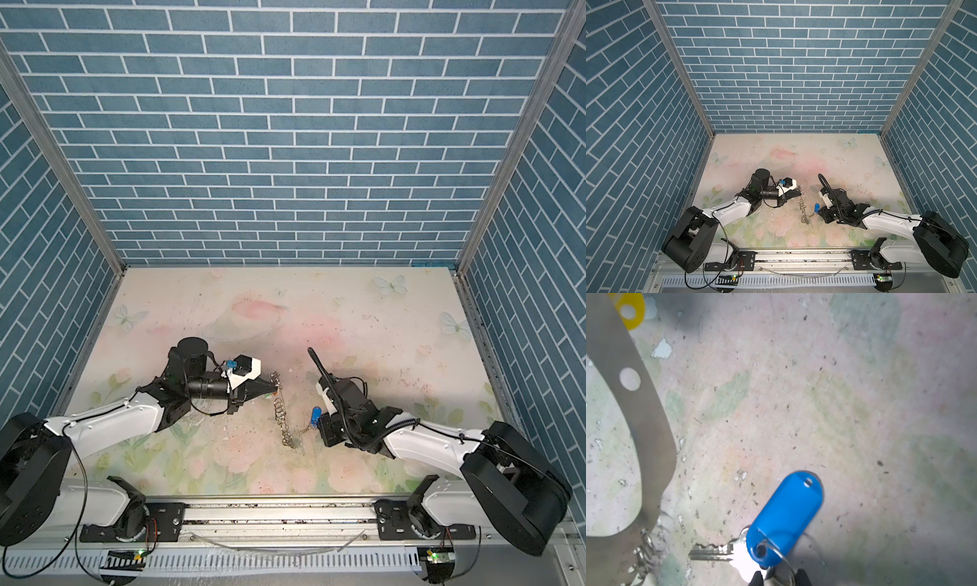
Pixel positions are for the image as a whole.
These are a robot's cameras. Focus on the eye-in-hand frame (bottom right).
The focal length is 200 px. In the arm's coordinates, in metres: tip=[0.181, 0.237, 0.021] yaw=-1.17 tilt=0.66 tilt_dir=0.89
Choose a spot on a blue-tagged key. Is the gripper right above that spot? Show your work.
Blue-tagged key: at (785, 519)
Where the gripper would land: (774, 581)
Error right in the image ≈ 0.006 m
Error up in the image ≈ 0.026 m
Image right, in the arm's axes = (cos(yaw), sin(yaw)) = (cos(-1.17), sin(-1.17)) = (0.390, -0.921)
Image up, in the arm's axes = (-sin(yaw), cos(yaw)) = (0.921, 0.390)
Move = error right × image right + error up × image up = 0.006 × (0.390, -0.921) + 0.026 × (0.921, 0.390) = (0.026, 0.005) m
Goal = tip + move = (0.181, 0.237) + (0.026, 0.005) = (0.207, 0.242) m
Length of the move = √(0.026² + 0.005²) = 0.026 m
Lined up (within 0.02 m)? 0.026 ≥ 0.02, so no
